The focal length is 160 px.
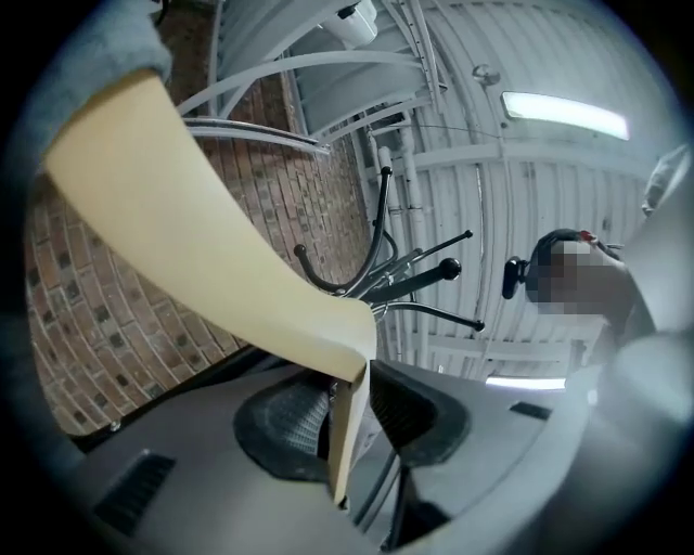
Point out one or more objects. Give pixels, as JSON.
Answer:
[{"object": "hanger", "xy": [195, 248]}]

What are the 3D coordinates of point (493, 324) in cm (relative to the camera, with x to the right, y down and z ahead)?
(139.7, 43.3, 125.2)

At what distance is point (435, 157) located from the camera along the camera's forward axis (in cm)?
101.8

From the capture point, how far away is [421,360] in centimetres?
167.5

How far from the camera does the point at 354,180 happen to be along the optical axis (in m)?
1.151

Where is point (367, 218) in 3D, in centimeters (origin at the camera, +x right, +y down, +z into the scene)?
(15.1, -52.3, 133.3)

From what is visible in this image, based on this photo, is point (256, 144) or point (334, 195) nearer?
point (256, 144)

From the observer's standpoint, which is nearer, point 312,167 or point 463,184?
point 312,167

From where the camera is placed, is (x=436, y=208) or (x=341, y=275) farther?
(x=436, y=208)

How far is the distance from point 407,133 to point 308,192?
3.022 ft

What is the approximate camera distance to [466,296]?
1.518 meters

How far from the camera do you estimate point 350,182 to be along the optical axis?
3.654 feet

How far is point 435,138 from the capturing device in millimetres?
1078

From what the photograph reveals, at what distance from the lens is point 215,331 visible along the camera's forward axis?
0.447 m

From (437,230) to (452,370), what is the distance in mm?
1961

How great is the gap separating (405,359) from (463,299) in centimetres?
95.7

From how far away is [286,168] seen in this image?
2.141 ft

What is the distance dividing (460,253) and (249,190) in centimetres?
169.1
